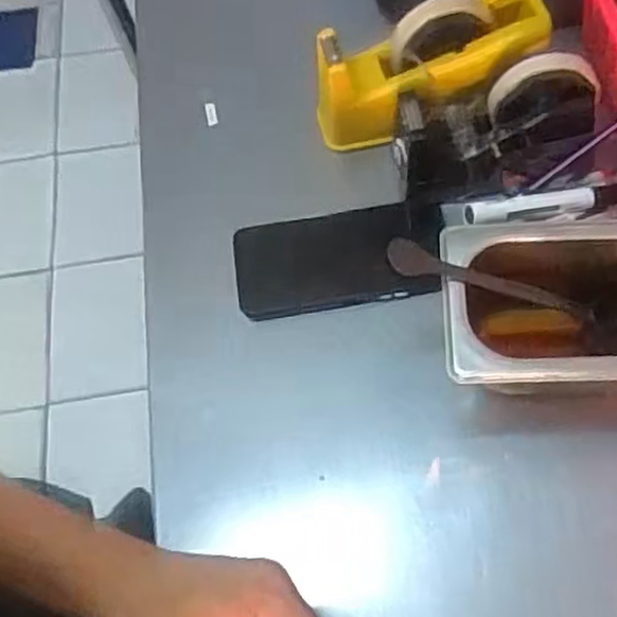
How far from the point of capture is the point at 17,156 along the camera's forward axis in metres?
1.772

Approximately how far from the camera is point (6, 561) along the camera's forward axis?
1.210ft

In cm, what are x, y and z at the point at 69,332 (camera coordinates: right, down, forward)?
(-48.9, 4.7, 163.2)

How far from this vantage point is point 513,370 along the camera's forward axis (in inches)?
17.49

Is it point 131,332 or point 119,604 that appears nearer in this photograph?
point 119,604

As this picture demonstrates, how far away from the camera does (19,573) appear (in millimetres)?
368

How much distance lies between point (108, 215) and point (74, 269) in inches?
5.28

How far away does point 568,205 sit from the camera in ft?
1.750

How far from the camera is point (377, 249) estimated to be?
28.09 inches

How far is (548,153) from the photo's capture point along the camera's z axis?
1.823 feet

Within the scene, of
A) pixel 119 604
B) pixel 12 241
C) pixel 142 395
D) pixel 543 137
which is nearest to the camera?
pixel 119 604

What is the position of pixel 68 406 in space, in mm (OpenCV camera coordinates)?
(-455, 186, 1519)

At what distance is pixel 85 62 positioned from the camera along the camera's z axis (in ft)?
5.974

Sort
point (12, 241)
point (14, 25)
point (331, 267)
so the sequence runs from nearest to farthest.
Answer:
1. point (331, 267)
2. point (12, 241)
3. point (14, 25)

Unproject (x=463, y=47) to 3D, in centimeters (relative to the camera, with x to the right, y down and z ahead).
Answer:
(12.3, -20.7, 58.1)

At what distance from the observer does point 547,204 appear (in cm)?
53.1

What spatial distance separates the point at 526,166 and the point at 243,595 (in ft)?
1.207

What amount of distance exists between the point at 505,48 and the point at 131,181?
47.90 inches

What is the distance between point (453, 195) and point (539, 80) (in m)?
0.114

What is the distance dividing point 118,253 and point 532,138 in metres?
1.233

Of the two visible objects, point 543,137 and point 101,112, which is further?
point 101,112

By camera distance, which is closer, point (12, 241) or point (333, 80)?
point (333, 80)

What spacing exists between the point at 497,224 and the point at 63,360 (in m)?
1.270
